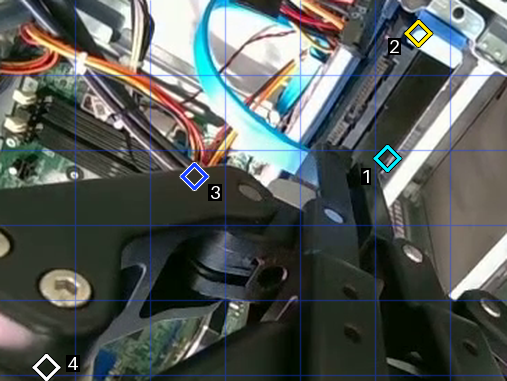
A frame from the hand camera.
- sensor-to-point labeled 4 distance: 7 centimetres.
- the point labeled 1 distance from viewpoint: 19 centimetres.
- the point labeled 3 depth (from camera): 11 centimetres.
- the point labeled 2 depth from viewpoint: 16 centimetres.
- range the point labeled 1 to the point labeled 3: 10 centimetres.
